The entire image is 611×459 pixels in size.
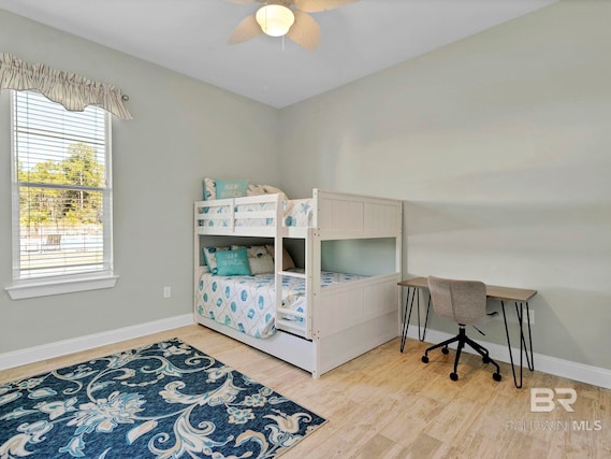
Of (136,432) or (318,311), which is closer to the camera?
(136,432)

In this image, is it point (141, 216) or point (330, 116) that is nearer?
point (141, 216)

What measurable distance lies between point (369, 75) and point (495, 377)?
2.98 m

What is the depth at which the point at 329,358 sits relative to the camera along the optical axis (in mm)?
2461

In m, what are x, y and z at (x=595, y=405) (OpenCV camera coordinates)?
(1.78, 1.08, 2.04)

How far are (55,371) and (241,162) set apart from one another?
2.72 meters

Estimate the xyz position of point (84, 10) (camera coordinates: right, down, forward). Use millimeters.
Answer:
(-1676, -1657, 2378)

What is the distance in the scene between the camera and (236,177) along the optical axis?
3934 millimetres

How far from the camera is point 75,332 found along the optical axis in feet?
8.91

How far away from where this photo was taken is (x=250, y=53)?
3.01m

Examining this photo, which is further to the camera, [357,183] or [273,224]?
[357,183]

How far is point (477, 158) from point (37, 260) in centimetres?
372

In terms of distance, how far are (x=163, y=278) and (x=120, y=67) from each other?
207cm

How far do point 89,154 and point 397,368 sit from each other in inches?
125

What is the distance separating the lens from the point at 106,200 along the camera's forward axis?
9.52 ft

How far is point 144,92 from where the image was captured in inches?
123

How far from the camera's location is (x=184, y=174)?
3.42m

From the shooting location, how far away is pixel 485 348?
271cm

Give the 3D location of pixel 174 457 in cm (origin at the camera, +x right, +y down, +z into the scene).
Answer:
(-63, 109, 152)

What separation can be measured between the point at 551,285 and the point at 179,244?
332 cm

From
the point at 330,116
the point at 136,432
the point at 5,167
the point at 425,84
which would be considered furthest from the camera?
the point at 330,116

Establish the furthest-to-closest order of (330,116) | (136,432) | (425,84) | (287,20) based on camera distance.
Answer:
(330,116)
(425,84)
(287,20)
(136,432)

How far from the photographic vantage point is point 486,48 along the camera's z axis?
2.71 meters
